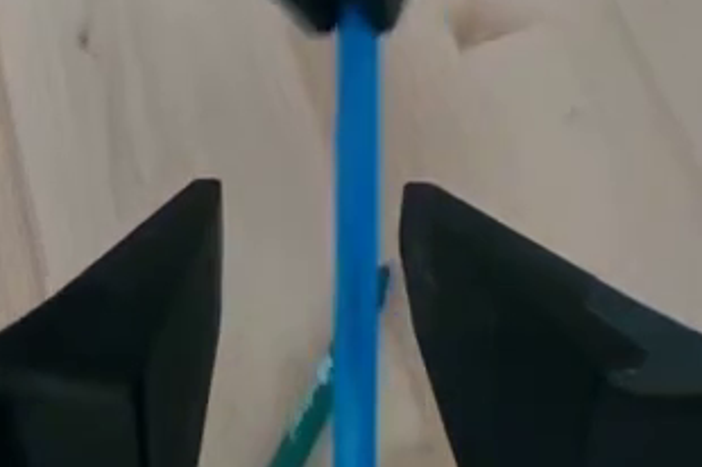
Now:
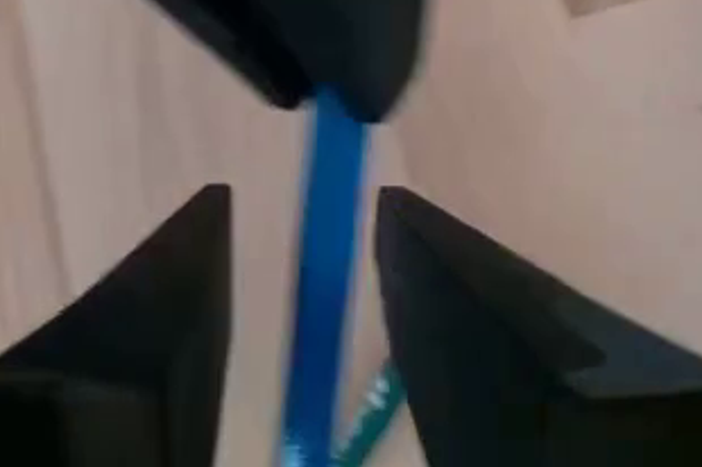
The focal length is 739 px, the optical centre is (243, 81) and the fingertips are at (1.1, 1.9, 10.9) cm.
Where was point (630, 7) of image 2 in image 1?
[507, 39]
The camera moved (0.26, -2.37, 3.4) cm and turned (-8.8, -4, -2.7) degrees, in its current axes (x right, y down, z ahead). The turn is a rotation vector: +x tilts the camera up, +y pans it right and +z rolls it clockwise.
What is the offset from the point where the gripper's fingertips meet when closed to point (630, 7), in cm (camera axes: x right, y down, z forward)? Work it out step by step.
In image 1: (507, 39)
Lens distortion: small
Without the rotation = (507, 39) rotated by (8.8, 4, 2.7) degrees = (577, -65)
Shift in y = -65 − 7 = -72 px
Pixels from centre = -65 − 81 = -146 px
Depth = (focal length × move down − pixels from centre × move ahead) / shift = (739 × (-2.37) − (-146) × 3.4) / (-72) = (-1751.43 − (-496.4)) / (-72) = -1255.03 / (-72) = 17.4 cm
Right of the camera = (x − centre x) × depth / focal length = (630 − 243) × 17.4 / 739 = 9.1 cm
Down from the camera = (y − centre y) × depth / focal length = (7 − 81) × 17.4 / 739 = -1.7 cm
From the fingertips = (right, down, depth) − fingertips = (9.1, -1.7, 17.4) − (1.1, 1.9, 10.9) = (8.0, -3.6, 6.5) cm
Would closing now pinch that exact spot? no
